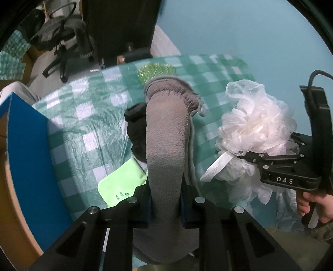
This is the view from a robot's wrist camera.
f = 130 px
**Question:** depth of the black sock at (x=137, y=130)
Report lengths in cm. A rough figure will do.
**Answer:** 19 cm, roughly.

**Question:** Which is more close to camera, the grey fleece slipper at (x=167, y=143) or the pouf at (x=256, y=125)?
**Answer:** The grey fleece slipper is nearer the lens.

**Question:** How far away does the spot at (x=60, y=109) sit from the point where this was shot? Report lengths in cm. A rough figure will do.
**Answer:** Its depth is about 19 cm.

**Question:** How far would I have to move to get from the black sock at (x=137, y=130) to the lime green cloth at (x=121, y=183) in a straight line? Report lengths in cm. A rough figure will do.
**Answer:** roughly 9 cm

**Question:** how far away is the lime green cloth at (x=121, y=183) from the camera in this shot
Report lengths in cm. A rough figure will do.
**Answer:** Looks like 19 cm.

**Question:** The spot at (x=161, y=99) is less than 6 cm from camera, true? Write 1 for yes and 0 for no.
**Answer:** 0

